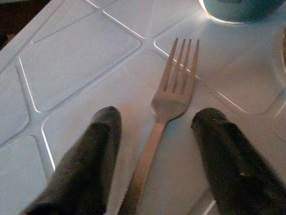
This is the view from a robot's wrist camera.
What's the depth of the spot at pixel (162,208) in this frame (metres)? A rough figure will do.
0.08 m.
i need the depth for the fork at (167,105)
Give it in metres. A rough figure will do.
The fork at (167,105) sits about 0.11 m away.
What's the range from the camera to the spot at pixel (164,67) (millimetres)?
I'd estimate 134 mm.
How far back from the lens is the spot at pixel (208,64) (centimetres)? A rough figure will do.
Approximately 13 cm.
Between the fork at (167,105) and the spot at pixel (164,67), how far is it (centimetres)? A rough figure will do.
Approximately 3 cm.
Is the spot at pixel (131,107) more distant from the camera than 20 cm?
no
